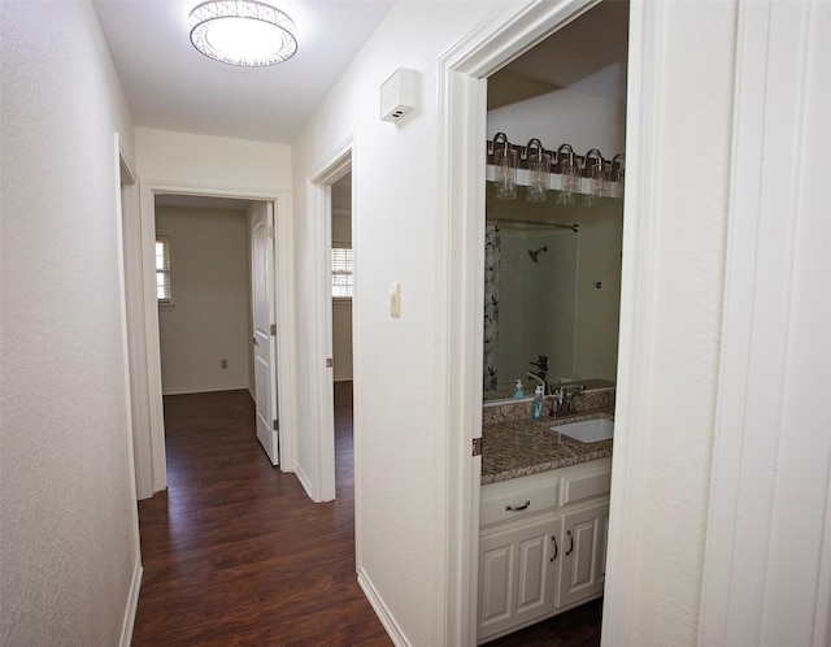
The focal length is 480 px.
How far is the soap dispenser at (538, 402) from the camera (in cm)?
231.6
